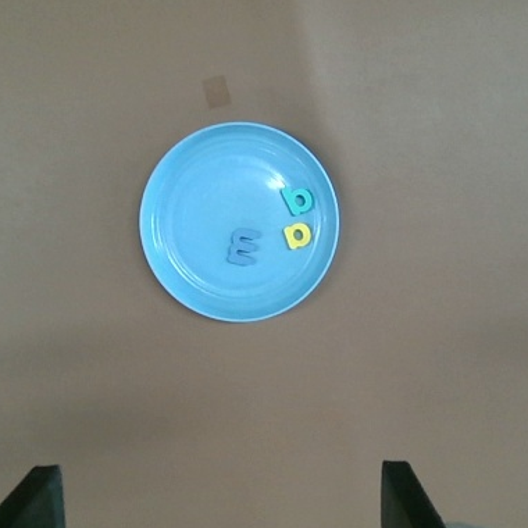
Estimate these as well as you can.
[request] In the hand cam, gripper up or down to aim squarely at the blue plate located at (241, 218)?
[reply] Up, in the image.
[request] How far forward along the tool axis does the blue plate sit relative to the gripper's fingertips?
[reply] 397 millimetres or so.
